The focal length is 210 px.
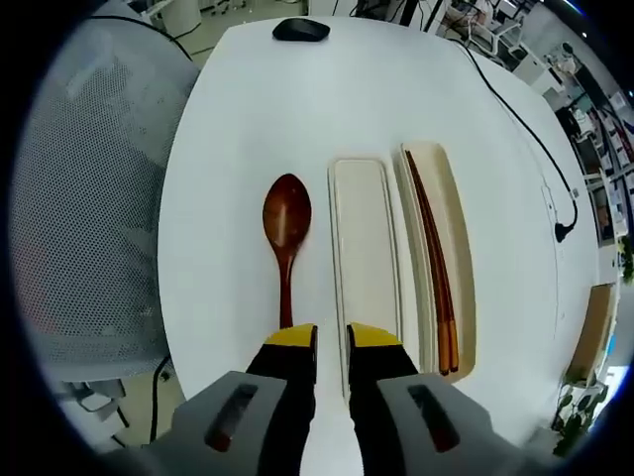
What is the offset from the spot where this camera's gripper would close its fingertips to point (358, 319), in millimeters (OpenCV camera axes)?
(15, 19, 38)

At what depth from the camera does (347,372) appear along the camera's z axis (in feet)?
0.509

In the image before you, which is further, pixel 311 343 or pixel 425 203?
pixel 425 203

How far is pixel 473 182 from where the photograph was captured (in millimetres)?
205

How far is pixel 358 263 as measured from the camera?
0.176 m

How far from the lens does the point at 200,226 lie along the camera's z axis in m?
0.173

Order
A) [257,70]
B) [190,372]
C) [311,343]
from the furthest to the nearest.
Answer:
[257,70] > [190,372] > [311,343]

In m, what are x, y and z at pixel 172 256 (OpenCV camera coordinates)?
(-0.151, 0.024, 0.165)

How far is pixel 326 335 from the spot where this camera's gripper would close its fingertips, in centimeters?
4.8

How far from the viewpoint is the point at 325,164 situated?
0.194m

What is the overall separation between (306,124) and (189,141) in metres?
0.141

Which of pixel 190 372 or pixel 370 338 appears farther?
pixel 190 372

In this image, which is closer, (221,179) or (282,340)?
(282,340)

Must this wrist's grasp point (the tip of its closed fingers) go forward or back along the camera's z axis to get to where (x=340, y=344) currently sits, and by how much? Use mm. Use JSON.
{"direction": "forward", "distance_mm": 34}

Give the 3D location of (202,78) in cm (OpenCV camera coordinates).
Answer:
(-19.3, -23.9, 21.7)

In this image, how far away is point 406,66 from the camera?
9.65 inches

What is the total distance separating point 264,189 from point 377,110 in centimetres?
16.2

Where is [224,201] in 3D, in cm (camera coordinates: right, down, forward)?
(-9.6, -2.9, 18.0)

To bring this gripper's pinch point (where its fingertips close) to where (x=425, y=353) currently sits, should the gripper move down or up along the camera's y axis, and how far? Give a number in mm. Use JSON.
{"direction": "down", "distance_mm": 58}

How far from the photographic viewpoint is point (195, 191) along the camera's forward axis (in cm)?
18.0

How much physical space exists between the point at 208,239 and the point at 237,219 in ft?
0.111

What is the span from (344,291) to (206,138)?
0.219 m

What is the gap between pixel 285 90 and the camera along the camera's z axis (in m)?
0.213

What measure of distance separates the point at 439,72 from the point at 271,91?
11.58 inches

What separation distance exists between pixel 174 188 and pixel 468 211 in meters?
0.323

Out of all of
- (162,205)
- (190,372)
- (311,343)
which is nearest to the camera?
(311,343)

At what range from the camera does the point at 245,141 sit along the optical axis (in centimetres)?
19.5
